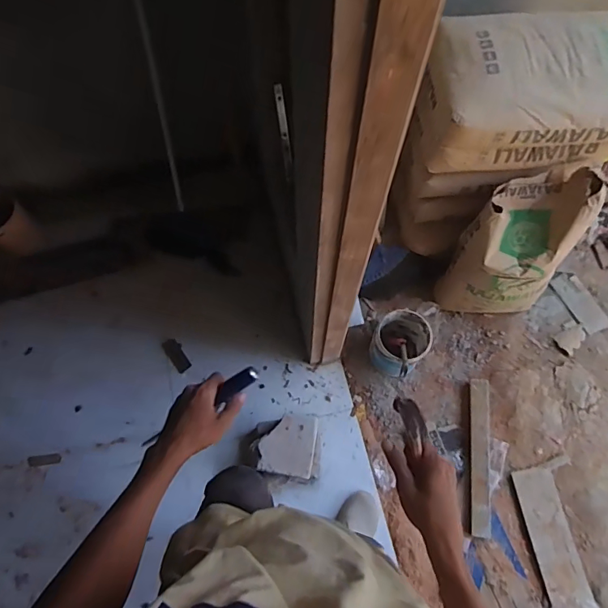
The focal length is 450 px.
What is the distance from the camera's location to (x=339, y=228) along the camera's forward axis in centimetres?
73.7

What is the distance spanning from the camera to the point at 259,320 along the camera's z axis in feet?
5.43

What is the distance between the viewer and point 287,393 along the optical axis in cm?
153.9

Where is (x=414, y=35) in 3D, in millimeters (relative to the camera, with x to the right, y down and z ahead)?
(102, -250, 418)

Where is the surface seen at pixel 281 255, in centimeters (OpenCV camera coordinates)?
(-8.3, -17.8, 163.6)

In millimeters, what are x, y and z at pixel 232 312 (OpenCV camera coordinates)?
(-263, 30, 1650)

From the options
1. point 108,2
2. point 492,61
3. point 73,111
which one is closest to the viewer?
point 492,61

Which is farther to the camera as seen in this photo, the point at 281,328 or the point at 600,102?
the point at 281,328

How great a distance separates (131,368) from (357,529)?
92.5cm

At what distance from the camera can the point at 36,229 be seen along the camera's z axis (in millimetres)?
1586

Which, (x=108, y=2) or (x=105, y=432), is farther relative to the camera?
(x=105, y=432)

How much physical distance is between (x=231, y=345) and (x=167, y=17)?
1031mm

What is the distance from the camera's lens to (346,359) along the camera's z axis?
1.66m

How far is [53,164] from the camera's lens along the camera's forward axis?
1.52 m

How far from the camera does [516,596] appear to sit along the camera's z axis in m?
1.31

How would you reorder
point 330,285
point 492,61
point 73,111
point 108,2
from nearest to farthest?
point 330,285
point 492,61
point 108,2
point 73,111

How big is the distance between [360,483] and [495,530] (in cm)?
43.1

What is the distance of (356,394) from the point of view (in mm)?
1581

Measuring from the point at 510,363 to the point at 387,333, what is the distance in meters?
0.45

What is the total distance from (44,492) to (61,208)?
3.133 feet

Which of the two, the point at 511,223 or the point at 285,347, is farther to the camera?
the point at 285,347

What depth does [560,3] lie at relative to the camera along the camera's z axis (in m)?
1.37

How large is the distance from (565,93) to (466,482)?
116.7 centimetres
